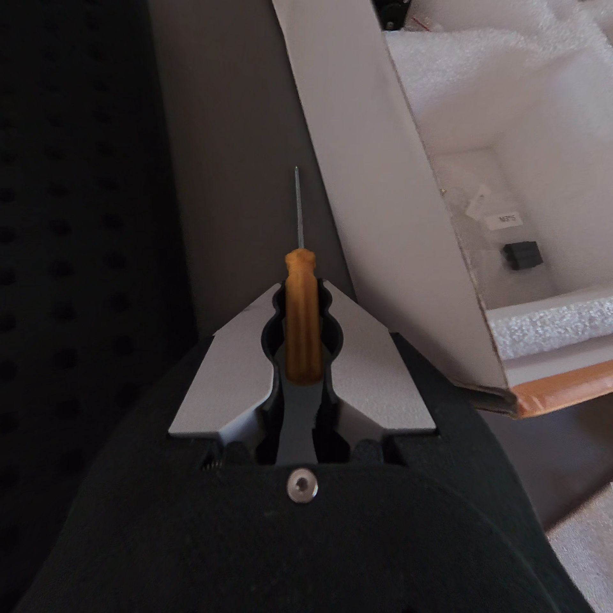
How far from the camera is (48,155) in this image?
134 mm

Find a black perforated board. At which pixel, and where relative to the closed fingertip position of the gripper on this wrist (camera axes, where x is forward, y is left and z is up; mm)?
(66,232), offset (-28, 115, 23)

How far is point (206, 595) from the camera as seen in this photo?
0.038m

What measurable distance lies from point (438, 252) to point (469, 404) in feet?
0.155

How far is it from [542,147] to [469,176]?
0.127 feet

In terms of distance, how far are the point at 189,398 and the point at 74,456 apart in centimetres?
8.0

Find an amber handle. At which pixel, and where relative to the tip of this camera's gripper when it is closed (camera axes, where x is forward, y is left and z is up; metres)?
(301, 318), offset (-0.039, 0.000, -0.018)

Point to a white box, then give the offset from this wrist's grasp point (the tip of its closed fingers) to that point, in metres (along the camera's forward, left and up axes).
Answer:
[381, 199], offset (-0.039, -0.035, 0.034)

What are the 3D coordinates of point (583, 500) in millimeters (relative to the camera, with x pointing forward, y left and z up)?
(148, -160, -112)

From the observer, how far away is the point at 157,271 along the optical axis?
0.426ft

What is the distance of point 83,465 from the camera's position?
0.345 ft

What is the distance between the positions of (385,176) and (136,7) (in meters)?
0.211

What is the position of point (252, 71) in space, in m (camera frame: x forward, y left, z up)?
(0.188, 0.040, 0.172)

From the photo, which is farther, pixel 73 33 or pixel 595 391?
pixel 73 33

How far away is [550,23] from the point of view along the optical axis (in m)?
0.130

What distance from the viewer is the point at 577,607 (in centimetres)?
4.0

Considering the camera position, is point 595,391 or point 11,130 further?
point 11,130

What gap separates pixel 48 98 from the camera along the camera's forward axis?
0.463ft

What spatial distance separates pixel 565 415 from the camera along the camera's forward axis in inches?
6.24

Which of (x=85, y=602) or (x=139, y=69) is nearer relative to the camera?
(x=85, y=602)
